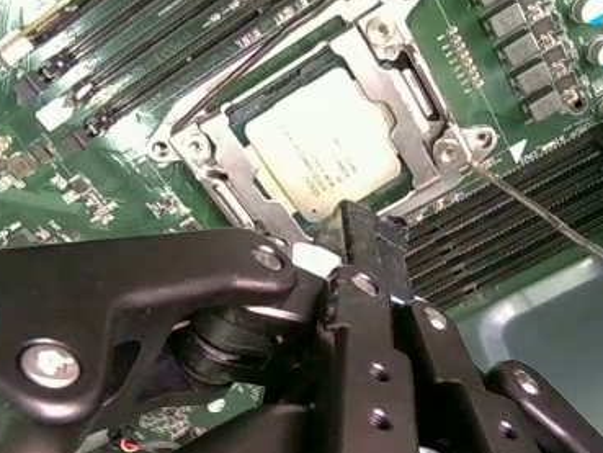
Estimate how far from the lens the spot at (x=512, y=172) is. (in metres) Around 0.226 m.
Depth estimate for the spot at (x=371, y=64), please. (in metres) That's 0.202 m.
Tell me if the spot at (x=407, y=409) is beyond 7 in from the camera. No
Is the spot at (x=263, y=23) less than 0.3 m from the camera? Yes
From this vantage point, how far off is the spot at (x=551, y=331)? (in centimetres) I'd estimate 23.0 cm.
